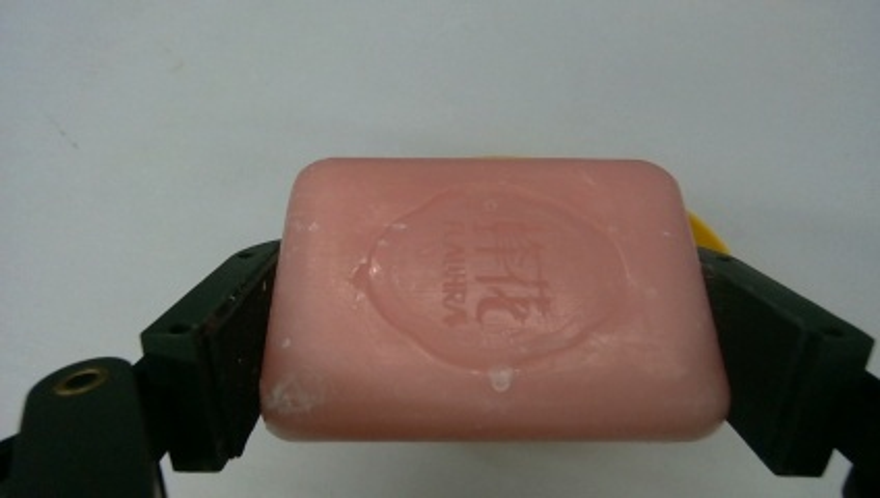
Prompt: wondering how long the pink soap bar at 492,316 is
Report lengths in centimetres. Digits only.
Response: 7.6

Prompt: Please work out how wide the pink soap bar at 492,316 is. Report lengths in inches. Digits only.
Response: 2.0

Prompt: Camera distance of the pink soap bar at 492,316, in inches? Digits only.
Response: 2.9

